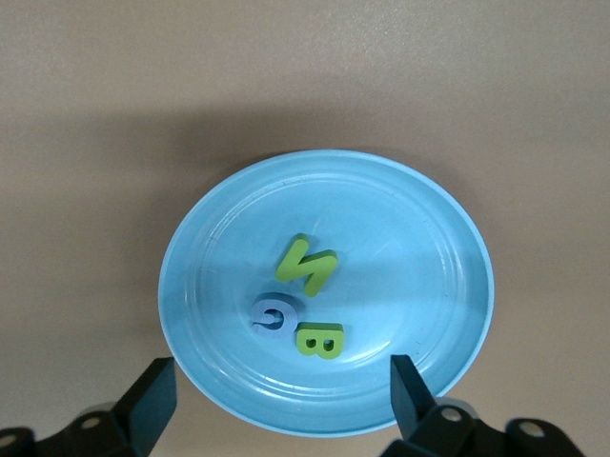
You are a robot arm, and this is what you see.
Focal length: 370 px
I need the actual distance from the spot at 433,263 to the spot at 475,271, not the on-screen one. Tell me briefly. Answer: Straight-line distance, the spot at 433,263 to the spot at 475,271: 1.0 inches.
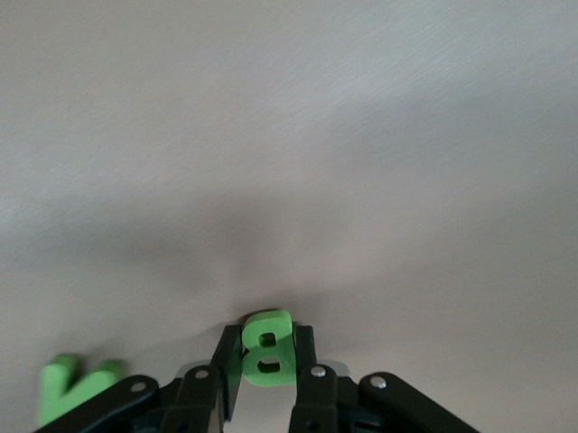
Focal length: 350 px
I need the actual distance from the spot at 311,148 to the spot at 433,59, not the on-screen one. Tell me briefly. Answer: Straight-line distance, the spot at 311,148 to the spot at 433,59: 2.6 inches.
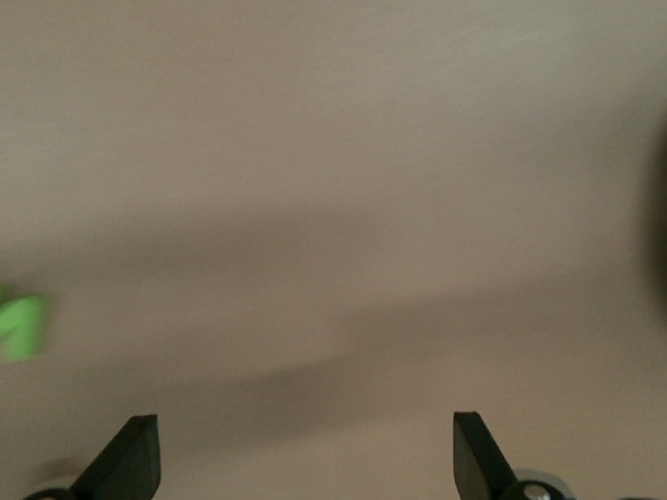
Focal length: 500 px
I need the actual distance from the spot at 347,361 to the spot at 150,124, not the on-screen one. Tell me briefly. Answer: Straight-line distance, the spot at 347,361 to the spot at 150,124: 5.7 inches.
